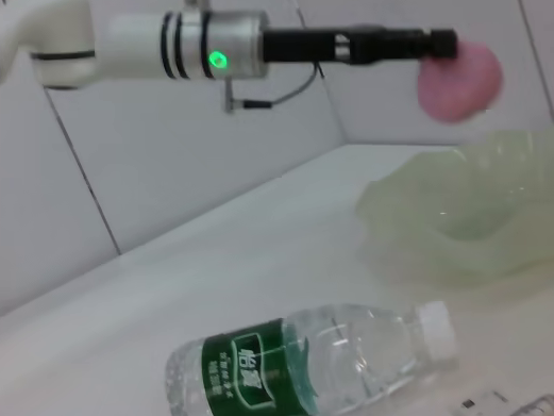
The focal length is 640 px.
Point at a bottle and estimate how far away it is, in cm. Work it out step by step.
Pixel: (328, 360)
Opposite edges: (168, 364), (455, 357)
Apparent size = sqrt((455 - 168)^2 + (364 - 357)^2) = 287 px
Actual size ≈ 18.4 cm
Depth = focal length * actual size / apparent size = 640 * 18.4 / 287 = 41.0 cm
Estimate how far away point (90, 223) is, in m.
0.954
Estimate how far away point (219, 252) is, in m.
0.788
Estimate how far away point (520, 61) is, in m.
0.670
